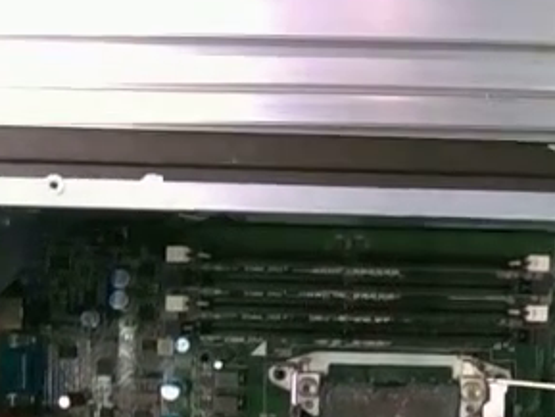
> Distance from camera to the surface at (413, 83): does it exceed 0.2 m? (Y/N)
Y
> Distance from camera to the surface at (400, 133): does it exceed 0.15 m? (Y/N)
Y
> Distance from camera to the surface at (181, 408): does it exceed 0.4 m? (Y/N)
N
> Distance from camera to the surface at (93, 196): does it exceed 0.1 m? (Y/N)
Y
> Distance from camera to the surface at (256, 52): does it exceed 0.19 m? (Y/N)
Y
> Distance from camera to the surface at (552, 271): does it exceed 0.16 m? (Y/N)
Y
